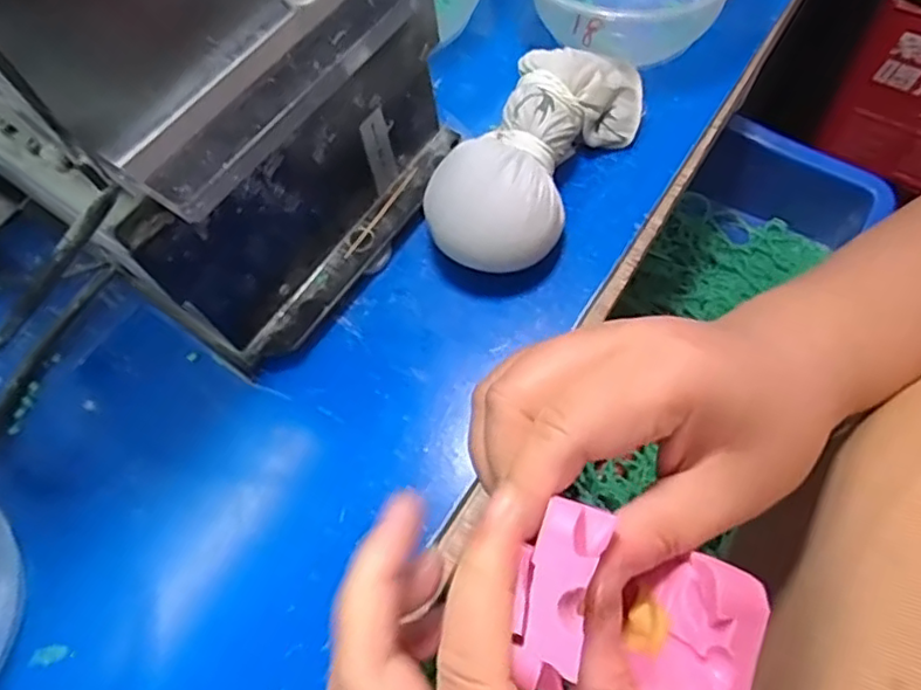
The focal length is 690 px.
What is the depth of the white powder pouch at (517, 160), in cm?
33.6
